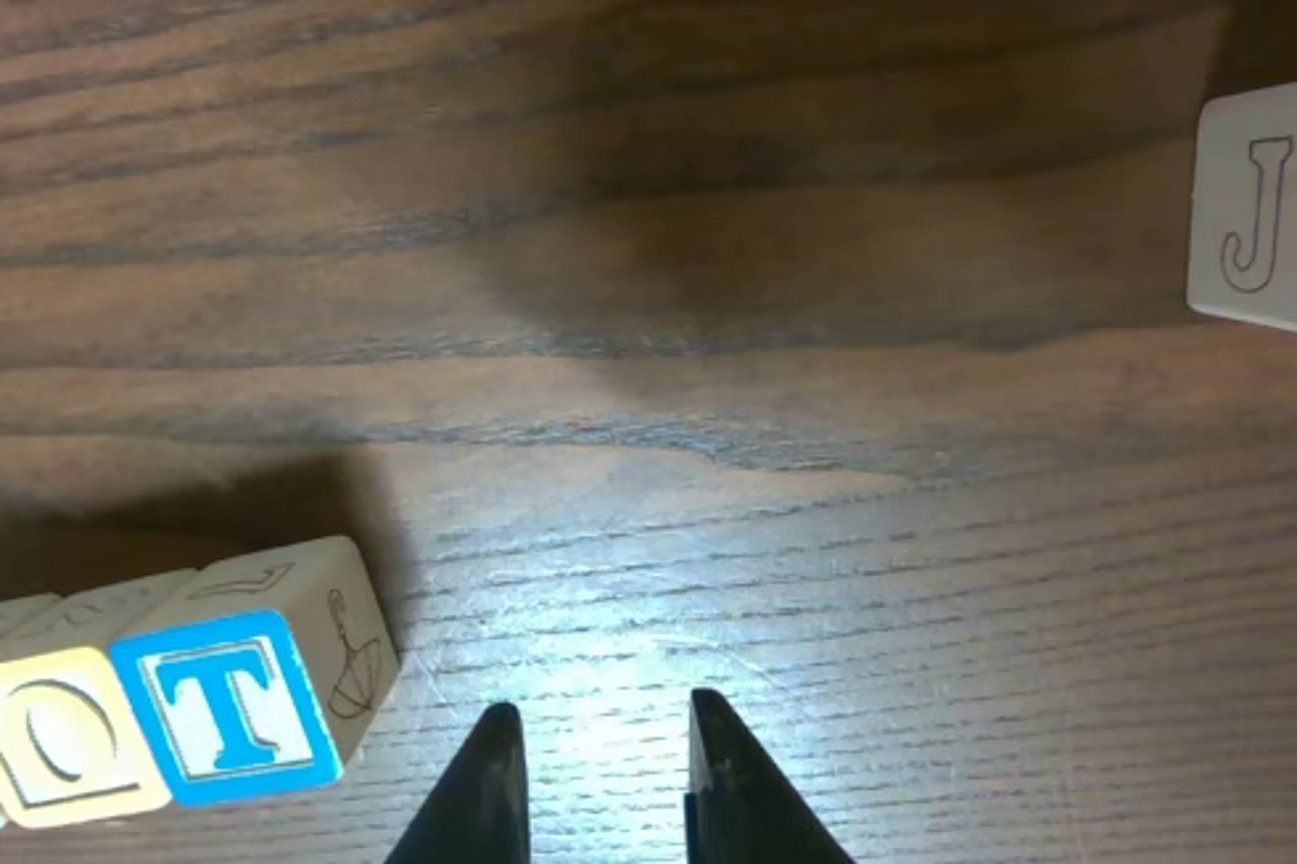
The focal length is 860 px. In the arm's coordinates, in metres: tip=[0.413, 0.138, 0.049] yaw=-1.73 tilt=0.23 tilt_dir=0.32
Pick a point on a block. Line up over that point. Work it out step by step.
Block: at (260, 661)
Spot straight below the gripper: (619, 585)
Gap right in the picture ≈ -0.051 m
Gap up in the picture ≈ -0.003 m
Picture right, in the arm's axes = (cos(yaw), sin(yaw)) = (cos(-1.73), sin(-1.73)) = (-0.159, -0.987)
Picture up, in the arm's axes = (-sin(yaw), cos(yaw)) = (0.987, -0.159)
Move = gap right × picture right + gap up × picture up = -0.051 × (-0.159, -0.987) + (-0.003) × (0.987, -0.159) = (0.005, 0.051) m
Target = tip + move = (0.413, 0.138) + (0.005, 0.051) = (0.418, 0.189) m
Length of the move = √(0.005² + 0.051²) = 0.051 m
Lined up already (within 0.02 m)? 0.051 ≥ 0.02, so no
